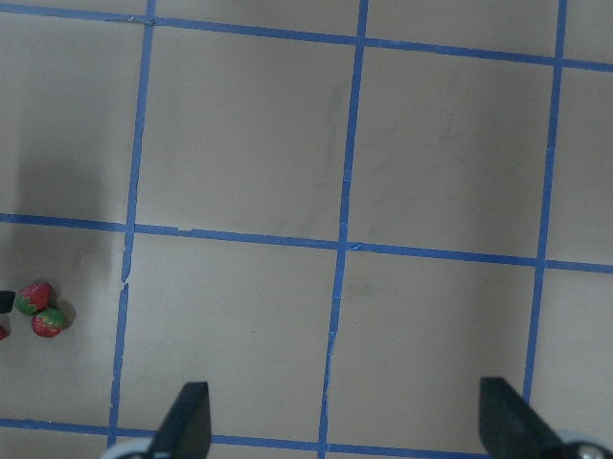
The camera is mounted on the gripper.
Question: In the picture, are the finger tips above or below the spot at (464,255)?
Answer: below

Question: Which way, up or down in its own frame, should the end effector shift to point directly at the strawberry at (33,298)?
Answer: down

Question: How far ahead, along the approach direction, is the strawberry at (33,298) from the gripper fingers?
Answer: ~31.3 centimeters

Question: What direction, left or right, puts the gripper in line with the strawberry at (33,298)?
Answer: left

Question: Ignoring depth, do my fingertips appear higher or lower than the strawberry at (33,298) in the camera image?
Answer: lower

